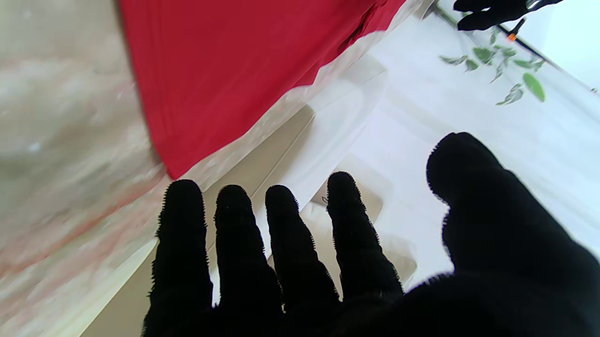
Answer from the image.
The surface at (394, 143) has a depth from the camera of 0.580 m.
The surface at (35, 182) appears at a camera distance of 0.162 m.
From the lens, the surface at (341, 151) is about 0.534 m away.
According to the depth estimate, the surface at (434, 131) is 0.622 m from the camera.
